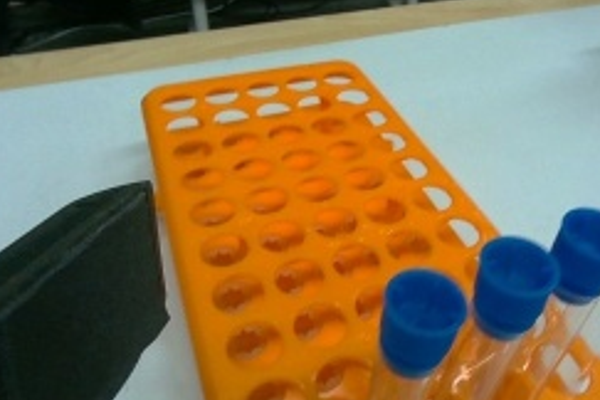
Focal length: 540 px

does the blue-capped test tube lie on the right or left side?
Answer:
right
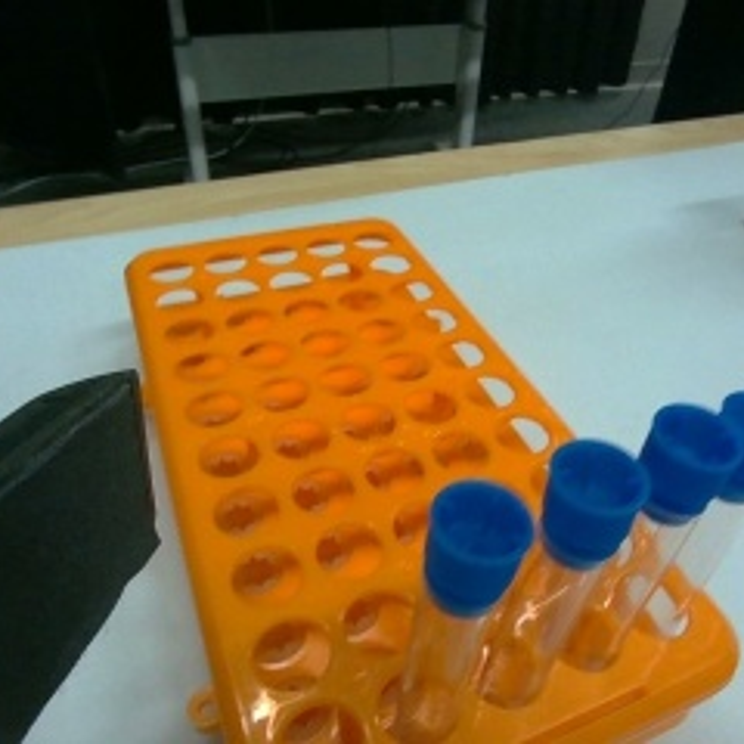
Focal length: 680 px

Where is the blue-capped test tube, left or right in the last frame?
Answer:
right
